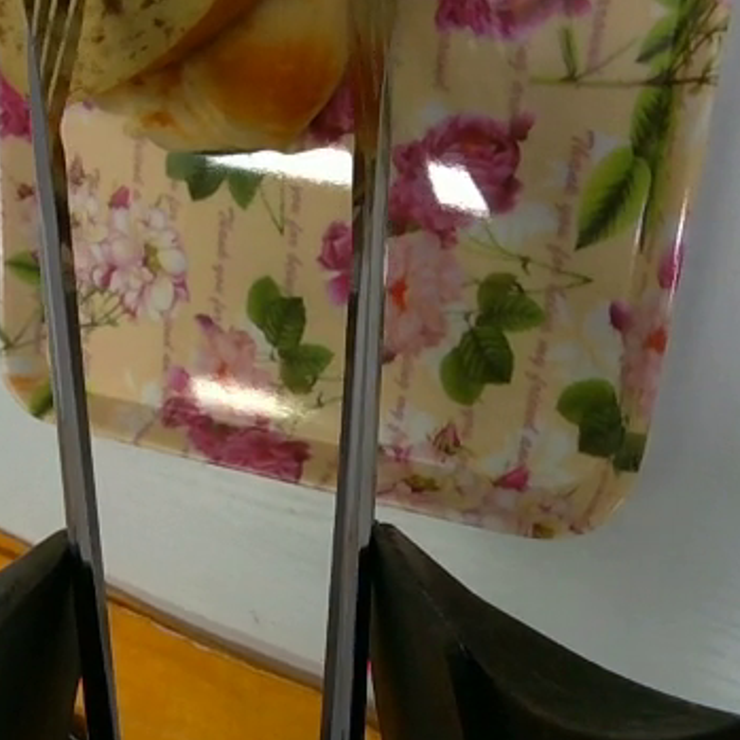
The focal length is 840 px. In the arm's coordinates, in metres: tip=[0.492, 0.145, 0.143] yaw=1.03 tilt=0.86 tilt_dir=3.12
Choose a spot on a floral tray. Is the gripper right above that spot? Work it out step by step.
Floral tray: at (507, 340)
Spot straight below the gripper: (424, 447)
Offset right in the picture: about 0.023 m
Offset up in the picture: about 0.030 m
Picture right, in the arm's axes = (cos(yaw), sin(yaw)) = (cos(1.03), sin(1.03)) = (0.515, 0.857)
Picture up, in the arm's axes = (-sin(yaw), cos(yaw)) = (-0.857, 0.515)
Move = offset right * picture right + offset up * picture up = 0.023 * (0.515, 0.857) + 0.030 * (-0.857, 0.515) = (-0.014, 0.035) m
Target = tip + move = (0.492, 0.145) + (-0.014, 0.035) = (0.478, 0.180) m
Distance to move = sqrt((-0.014)^2 + 0.035^2) = 0.038 m
Lined up (within 0.02 m)? 0.038 >= 0.02, so no
